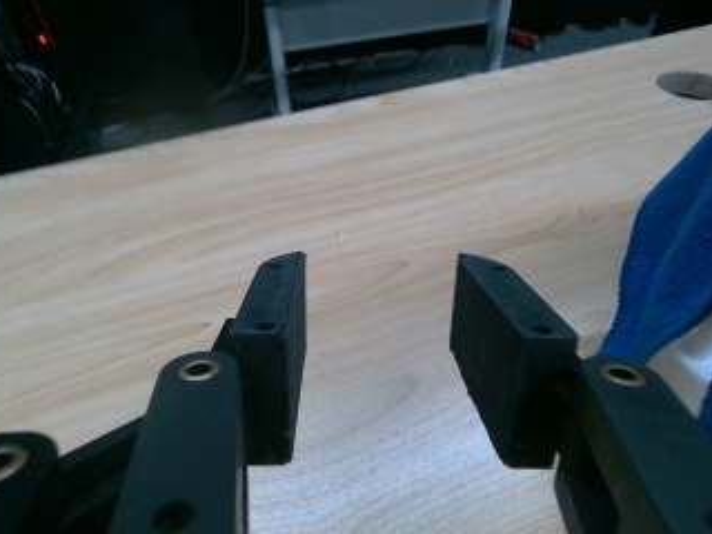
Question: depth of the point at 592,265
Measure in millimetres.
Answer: approximately 235 mm

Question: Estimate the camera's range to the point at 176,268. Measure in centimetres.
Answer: approximately 24.2 cm

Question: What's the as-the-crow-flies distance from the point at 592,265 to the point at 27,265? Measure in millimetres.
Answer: approximately 287 mm

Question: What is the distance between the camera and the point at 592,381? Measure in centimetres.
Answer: approximately 6.8 cm

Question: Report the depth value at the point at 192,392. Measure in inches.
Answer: approximately 2.5 in

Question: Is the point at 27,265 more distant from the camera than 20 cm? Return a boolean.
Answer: true

